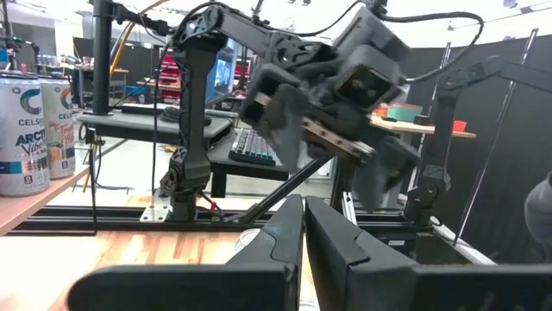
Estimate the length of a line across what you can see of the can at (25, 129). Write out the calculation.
Actual size ≈ 15.7 cm
Edges: (25, 74), (25, 195)
Size in pixels = 195 - 74 = 121 px
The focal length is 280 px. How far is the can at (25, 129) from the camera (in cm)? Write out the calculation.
Distance from the camera = focal length × actual size / size in pixels = 280 × 15.7 / 121 = 36.3 cm
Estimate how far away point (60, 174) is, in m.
0.430
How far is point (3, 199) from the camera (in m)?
0.354
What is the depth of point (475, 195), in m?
2.315
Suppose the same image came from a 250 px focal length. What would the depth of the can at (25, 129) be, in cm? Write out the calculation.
Distance from the camera = focal length × actual size / size in pixels = 250 × 15.7 / 121 = 32.4 cm
